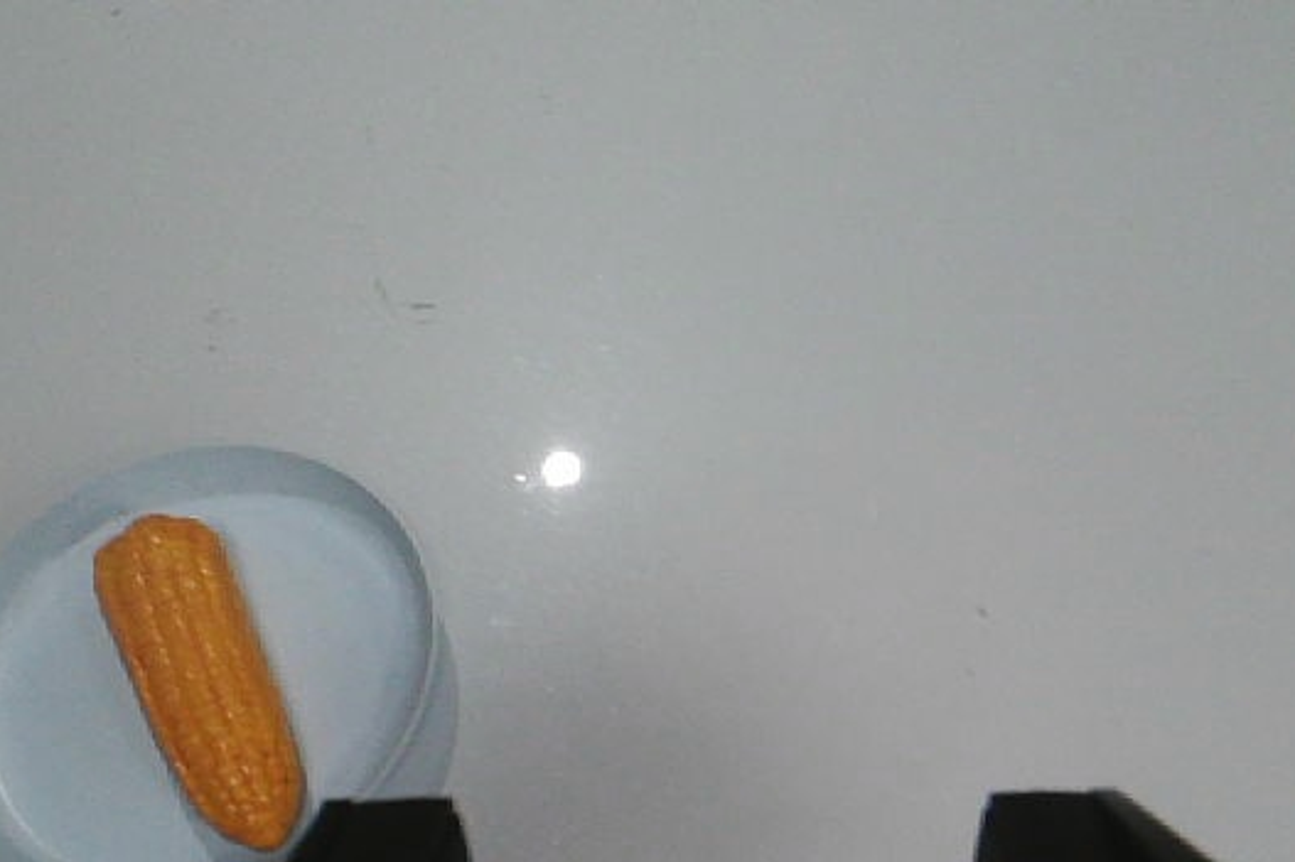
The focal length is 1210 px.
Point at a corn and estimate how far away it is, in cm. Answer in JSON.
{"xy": [173, 602], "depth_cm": 43.0}
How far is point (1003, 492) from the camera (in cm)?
49.4
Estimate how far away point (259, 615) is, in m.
0.472
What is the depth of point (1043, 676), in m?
0.458
